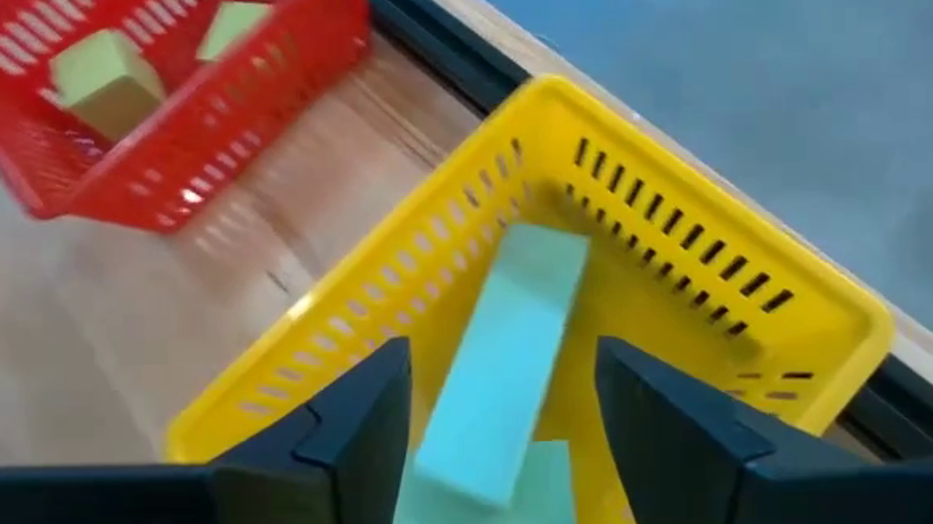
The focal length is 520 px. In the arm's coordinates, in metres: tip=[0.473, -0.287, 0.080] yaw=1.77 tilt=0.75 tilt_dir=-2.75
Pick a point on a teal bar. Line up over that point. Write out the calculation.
Teal bar: at (502, 365)
Where the gripper would land: (524, 393)
Gap right in the picture: about -0.006 m
Gap up in the picture: about 0.008 m
Picture right, in the arm's axes = (cos(yaw), sin(yaw)) = (cos(1.77), sin(1.77)) = (-0.198, 0.980)
Picture up, in the arm's axes = (-sin(yaw), cos(yaw)) = (-0.980, -0.198)
Move = gap right * picture right + gap up * picture up = -0.006 * (-0.198, 0.980) + 0.008 * (-0.980, -0.198) = (-0.007, -0.007) m
Target = tip + move = (0.473, -0.287) + (-0.007, -0.007) = (0.466, -0.294) m
Length of the move = sqrt((-0.007)^2 + (-0.007)^2) = 0.010 m
Lined up already (within 0.02 m)? 0.010 < 0.02, so yes
